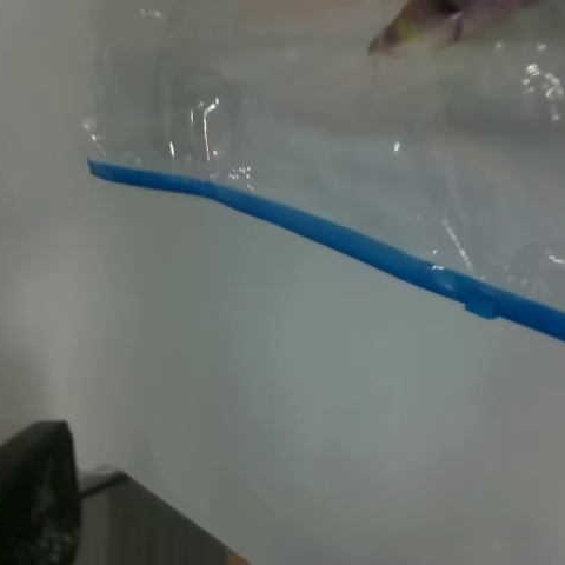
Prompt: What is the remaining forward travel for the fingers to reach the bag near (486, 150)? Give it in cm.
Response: 20.8 cm

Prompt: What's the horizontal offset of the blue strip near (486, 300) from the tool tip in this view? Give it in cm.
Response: right 7.9 cm

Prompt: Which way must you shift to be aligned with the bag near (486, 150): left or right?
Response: right

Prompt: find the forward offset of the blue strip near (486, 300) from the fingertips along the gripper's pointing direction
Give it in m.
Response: 0.188 m

